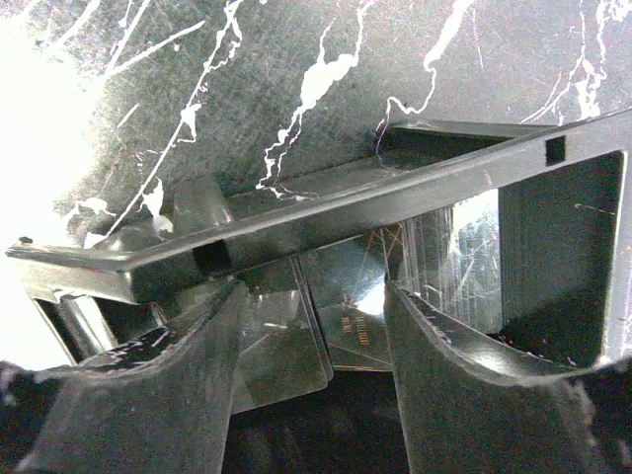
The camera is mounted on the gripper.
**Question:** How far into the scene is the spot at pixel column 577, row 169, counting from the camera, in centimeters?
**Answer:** 11.5 cm

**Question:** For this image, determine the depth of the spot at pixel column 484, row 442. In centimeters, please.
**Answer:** 6.4 cm

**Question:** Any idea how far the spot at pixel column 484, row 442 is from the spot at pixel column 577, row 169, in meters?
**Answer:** 0.090 m

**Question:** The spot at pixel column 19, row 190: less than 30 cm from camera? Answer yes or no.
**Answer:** yes

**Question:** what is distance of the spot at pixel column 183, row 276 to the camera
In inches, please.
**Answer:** 3.1 in

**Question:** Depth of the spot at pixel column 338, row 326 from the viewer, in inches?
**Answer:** 7.4 in

